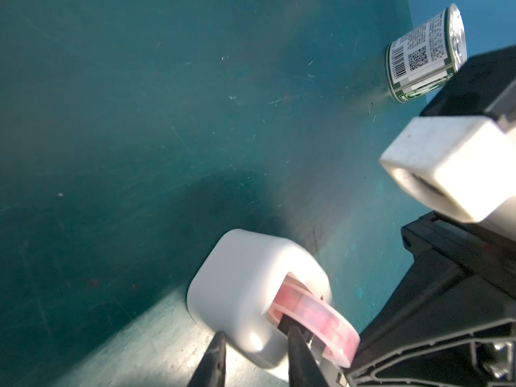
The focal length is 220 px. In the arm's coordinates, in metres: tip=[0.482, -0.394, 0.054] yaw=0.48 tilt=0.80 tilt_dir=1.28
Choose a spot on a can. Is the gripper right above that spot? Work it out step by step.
Can: at (426, 50)
Going straight down, the gripper lands at: (258, 320)
Error right in the picture: about 0.219 m
Error up in the picture: about 0.207 m
Picture right, in the arm's axes = (cos(yaw), sin(yaw)) = (cos(0.48), sin(0.48)) = (0.887, 0.462)
Picture up, in the arm's axes = (-sin(yaw), cos(yaw)) = (-0.462, 0.887)
Move = error right * picture right + error up * picture up = 0.219 * (0.887, 0.462) + 0.207 * (-0.462, 0.887) = (0.099, 0.285) m
Goal = tip + move = (0.482, -0.394) + (0.099, 0.285) = (0.581, -0.109) m
Length of the move = sqrt(0.099^2 + 0.285^2) = 0.302 m
Lined up (within 0.02 m)? 0.302 >= 0.02, so no
